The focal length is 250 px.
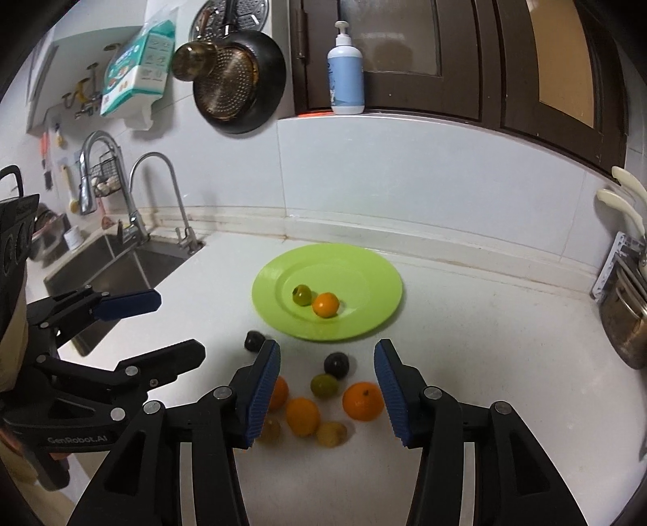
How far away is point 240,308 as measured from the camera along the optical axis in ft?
1.123

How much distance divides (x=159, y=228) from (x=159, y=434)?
775mm

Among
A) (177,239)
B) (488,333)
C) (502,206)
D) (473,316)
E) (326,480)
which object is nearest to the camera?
(326,480)

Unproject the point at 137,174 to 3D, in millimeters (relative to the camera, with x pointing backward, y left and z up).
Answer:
(-574, 603, 330)

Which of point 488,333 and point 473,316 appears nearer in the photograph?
point 488,333

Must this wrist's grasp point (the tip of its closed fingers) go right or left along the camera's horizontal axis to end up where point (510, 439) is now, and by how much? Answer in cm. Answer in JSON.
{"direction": "right", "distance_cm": 5.4}

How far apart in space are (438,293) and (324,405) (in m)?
0.236

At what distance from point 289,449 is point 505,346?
287 millimetres

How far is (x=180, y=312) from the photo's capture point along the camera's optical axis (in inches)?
13.25

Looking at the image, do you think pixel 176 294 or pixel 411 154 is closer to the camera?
pixel 411 154

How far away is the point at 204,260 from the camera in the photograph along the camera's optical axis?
0.458m

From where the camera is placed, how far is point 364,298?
0.341 metres

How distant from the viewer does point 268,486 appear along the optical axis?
0.511 feet

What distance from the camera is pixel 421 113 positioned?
34.5 cm

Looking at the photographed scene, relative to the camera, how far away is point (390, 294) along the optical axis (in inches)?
13.05

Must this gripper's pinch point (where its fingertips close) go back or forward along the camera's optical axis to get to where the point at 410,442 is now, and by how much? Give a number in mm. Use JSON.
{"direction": "back", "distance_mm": 66}

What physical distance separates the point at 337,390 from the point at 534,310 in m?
0.341

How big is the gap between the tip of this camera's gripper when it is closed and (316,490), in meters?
0.146

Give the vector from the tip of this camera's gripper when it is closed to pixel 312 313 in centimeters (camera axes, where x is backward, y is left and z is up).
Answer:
(-19.6, 2.0, -1.0)

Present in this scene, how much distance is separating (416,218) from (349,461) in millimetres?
376

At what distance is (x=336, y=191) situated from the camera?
1.409 feet

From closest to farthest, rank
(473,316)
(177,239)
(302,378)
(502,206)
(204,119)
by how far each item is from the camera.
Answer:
1. (302,378)
2. (473,316)
3. (502,206)
4. (204,119)
5. (177,239)

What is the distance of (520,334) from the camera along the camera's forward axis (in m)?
0.269

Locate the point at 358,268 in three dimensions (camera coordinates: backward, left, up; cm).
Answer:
(-39.6, -5.0, 1.6)

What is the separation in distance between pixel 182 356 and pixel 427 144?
0.402m

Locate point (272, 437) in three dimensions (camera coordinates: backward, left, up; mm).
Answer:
(-188, 49, -143)

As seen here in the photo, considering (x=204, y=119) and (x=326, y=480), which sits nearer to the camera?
(x=326, y=480)
